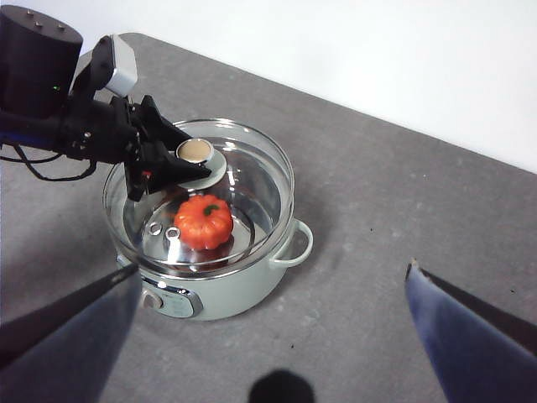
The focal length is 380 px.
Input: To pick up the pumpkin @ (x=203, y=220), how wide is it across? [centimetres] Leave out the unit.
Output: 7.9
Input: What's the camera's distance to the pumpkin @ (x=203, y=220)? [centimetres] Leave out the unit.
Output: 50.4
